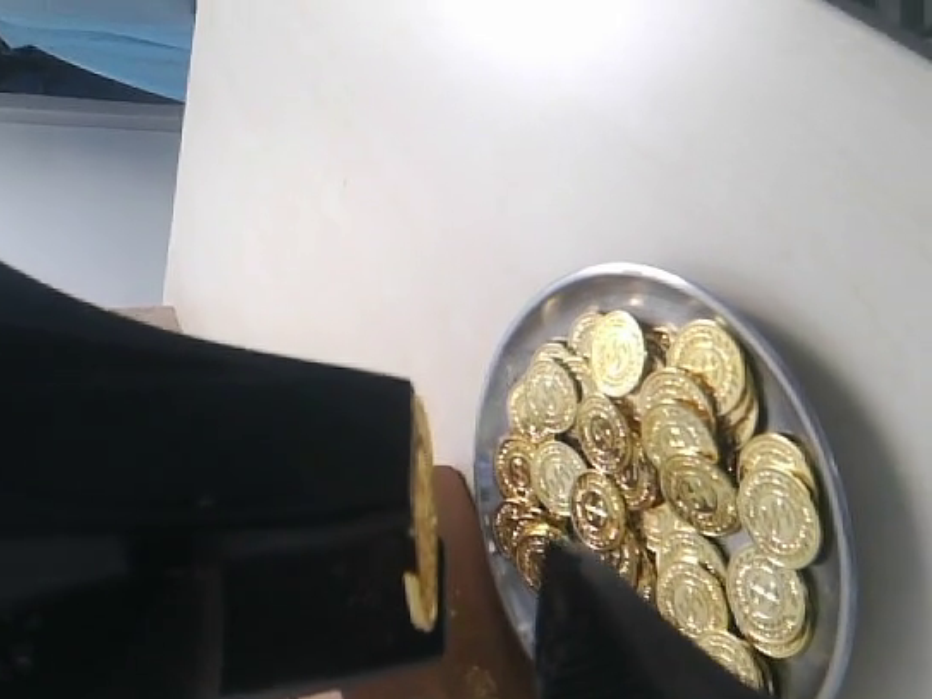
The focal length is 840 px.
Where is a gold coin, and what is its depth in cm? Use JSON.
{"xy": [617, 359], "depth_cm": 34.4}
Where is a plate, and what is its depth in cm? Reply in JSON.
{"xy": [654, 296], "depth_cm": 32.8}
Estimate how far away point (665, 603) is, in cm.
33.7
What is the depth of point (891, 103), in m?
0.250
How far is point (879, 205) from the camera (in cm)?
25.6
